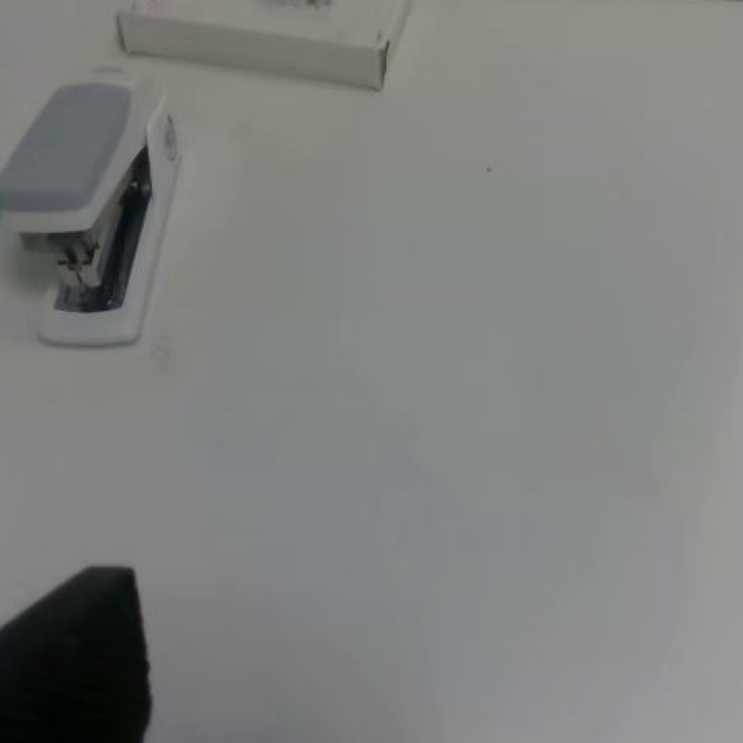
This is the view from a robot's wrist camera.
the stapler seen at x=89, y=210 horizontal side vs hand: left
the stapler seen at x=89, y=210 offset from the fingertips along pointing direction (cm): 31
